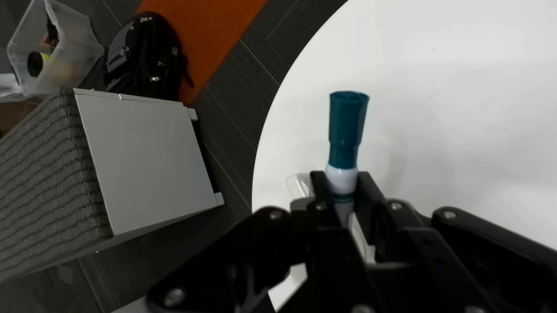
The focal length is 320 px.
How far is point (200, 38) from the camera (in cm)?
137.1
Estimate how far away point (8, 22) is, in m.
2.08
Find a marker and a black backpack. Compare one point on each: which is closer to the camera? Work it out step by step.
Marker: at (349, 101), depth: about 14.3 cm
Black backpack: at (145, 60), depth: about 129.8 cm
Depths: 14.3 < 129.8
Closer to the camera: marker
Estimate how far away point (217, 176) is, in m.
1.35
